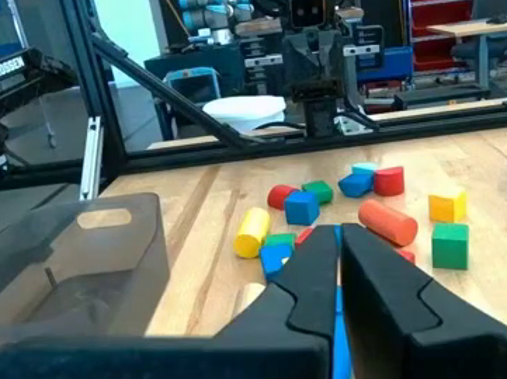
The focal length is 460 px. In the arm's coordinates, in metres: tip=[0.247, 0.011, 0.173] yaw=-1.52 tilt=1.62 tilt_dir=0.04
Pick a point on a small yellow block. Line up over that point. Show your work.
Small yellow block: pixel (450, 201)
Where the gripper would land: below the picture
Error right in the picture ≈ 0.127 m
Error up in the picture ≈ 0.336 m
Picture right, in the arm's axes = (cos(yaw), sin(yaw)) = (cos(-1.52), sin(-1.52)) = (0.051, -0.999)
Picture up, in the arm's axes = (-sin(yaw), cos(yaw)) = (0.999, 0.051)
Move = error right × picture right + error up × picture up = 0.127 × (0.051, -0.999) + 0.336 × (0.999, 0.051) = (0.342, -0.110) m
Goal = tip + move = (0.247, 0.011) + (0.342, -0.110) = (0.589, -0.099) m
Length of the move = √(0.342² + (-0.110)²) = 0.359 m
Lined up already (within 0.02 m)? 0.359 ≥ 0.02, so no
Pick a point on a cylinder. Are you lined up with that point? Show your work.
Cylinder: pixel (256, 219)
Where the gripper would land: below the picture
Error right in the picture ≈ -0.075 m
Error up in the picture ≈ 0.350 m
Picture right, in the arm's axes = (cos(yaw), sin(yaw)) = (cos(-1.52), sin(-1.52)) = (0.051, -0.999)
Picture up, in the arm's axes = (-sin(yaw), cos(yaw)) = (0.999, 0.051)
Move = error right × picture right + error up × picture up = -0.075 × (0.051, -0.999) + 0.350 × (0.999, 0.051) = (0.346, 0.093) m
Goal = tip + move = (0.247, 0.011) + (0.346, 0.093) = (0.593, 0.104) m
Length of the move = √(0.346² + 0.093²) = 0.358 m
Lined up (within 0.02 m)? 0.358 ≥ 0.02, so no
